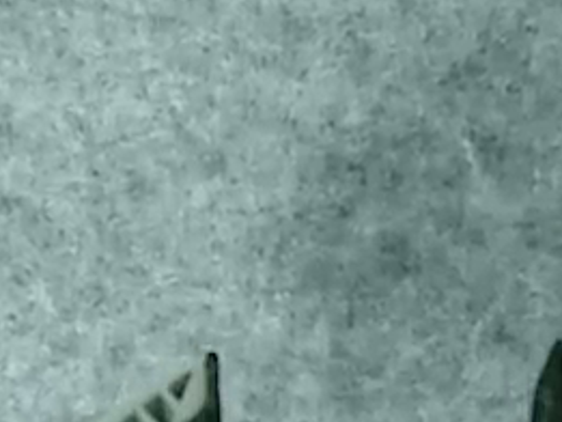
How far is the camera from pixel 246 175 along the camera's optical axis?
0.466 ft

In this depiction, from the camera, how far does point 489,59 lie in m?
0.14

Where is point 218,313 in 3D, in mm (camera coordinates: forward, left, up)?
(145, 9, -15)

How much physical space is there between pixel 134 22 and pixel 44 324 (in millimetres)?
46

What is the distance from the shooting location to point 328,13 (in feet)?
0.46

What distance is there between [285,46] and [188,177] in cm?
2.3

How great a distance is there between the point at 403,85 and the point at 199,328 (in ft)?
0.15

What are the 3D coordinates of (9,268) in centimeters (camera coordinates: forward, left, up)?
(14.7, 4.0, -0.9)

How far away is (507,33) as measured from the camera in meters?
0.14

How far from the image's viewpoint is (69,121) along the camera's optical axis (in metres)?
0.14

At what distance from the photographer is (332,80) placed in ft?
0.46

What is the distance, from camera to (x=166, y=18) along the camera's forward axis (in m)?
0.14

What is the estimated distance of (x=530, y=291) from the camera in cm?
14.1

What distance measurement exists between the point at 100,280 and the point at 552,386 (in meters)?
0.07

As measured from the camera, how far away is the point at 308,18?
0.14 m

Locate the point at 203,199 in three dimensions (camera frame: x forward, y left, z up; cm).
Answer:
(14.3, 1.1, 0.2)

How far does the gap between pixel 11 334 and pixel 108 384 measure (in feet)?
0.05
